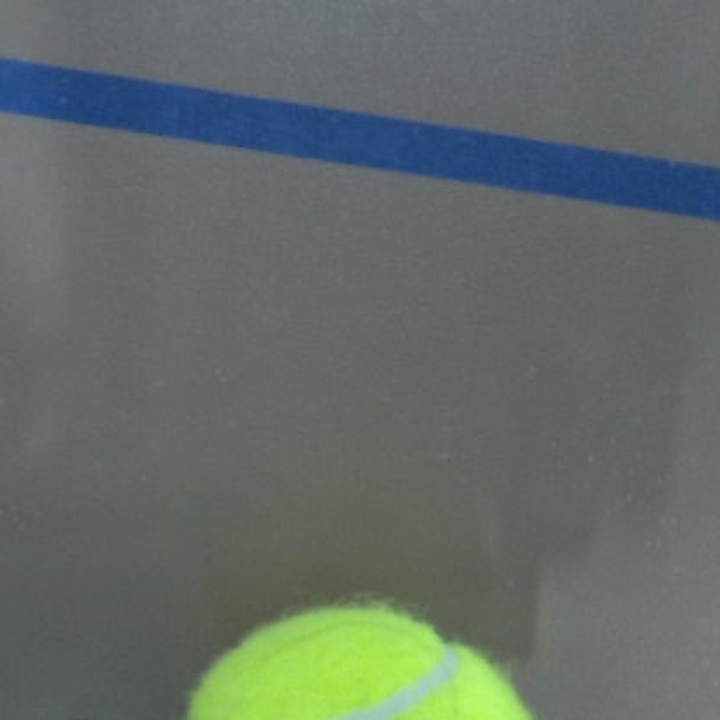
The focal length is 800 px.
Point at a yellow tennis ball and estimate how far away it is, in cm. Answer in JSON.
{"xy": [350, 667], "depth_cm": 12.5}
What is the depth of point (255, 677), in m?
0.13
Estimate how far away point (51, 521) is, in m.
0.16
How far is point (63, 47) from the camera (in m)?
0.15
